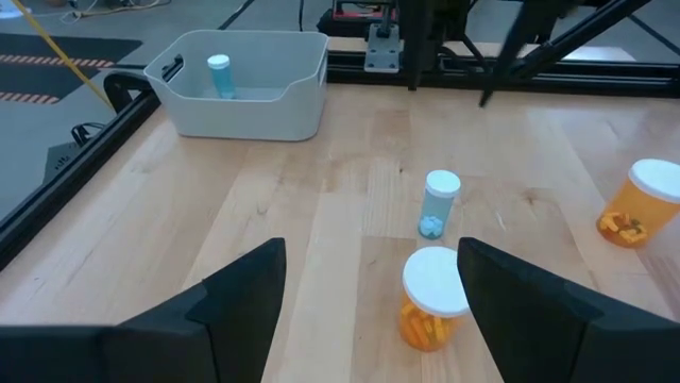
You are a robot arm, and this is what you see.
Operator: How far should you strafe to line up with the white cap near x=432, y=285? Use centimetres. Answer in JSON. Use signs: + is right.
Robot: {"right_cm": 4.2}
Operator: How far should you strafe to line up with the pale blue bottle near x=442, y=185? Use centimetres. Answer in JSON. Count right as positive.
Robot: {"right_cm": 6.7}
Operator: How much more must the gripper move forward for its fingers to be level with the pale blue bottle near x=442, y=185? Use centimetres. Answer in JSON.
Robot: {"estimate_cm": 15.8}
Operator: How far must the jaws travel forward to reach the level of the white cap near x=432, y=285? Use centimetres. Answer in JSON.
Robot: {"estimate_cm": 7.4}
